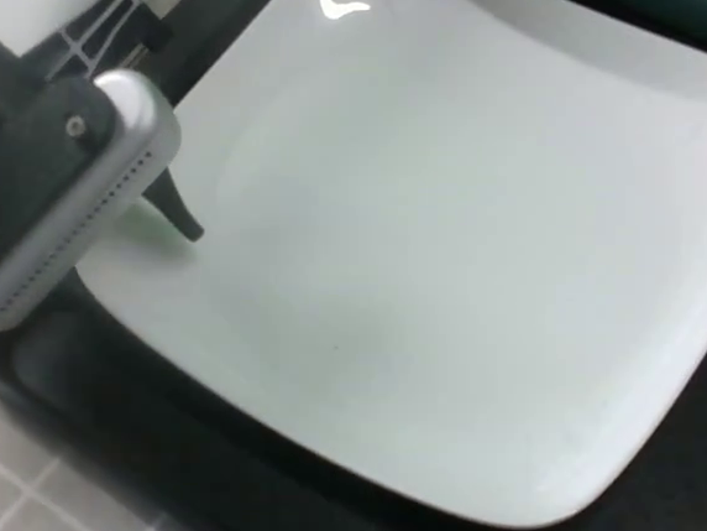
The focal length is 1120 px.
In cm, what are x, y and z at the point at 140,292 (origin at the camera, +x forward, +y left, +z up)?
(45.6, 8.7, -1.1)

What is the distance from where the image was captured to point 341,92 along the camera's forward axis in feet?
1.663

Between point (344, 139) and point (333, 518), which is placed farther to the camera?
point (344, 139)

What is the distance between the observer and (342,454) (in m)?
0.405

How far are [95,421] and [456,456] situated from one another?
140mm

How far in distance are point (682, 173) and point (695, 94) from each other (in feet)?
0.123

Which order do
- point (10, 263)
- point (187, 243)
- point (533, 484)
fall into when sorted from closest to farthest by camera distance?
point (10, 263), point (533, 484), point (187, 243)

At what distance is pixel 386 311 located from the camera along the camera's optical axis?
17.59 inches

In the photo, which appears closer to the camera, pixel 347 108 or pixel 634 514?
pixel 634 514

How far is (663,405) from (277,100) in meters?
0.218

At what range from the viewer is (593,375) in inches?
16.57

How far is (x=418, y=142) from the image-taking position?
1.610ft

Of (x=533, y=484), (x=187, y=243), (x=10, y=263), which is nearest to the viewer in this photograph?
(x=10, y=263)

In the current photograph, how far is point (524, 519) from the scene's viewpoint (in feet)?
1.237

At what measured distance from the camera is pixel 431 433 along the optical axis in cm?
41.2

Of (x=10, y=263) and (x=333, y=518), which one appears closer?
(x=10, y=263)

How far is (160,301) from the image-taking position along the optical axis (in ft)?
1.489

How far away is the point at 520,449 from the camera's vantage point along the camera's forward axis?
1.329ft

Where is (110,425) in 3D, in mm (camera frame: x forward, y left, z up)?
(428, 94, -62)

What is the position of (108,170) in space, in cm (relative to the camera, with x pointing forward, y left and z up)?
(31.2, 6.8, 2.6)

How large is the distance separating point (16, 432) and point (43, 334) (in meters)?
0.042

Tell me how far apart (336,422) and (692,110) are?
201 millimetres
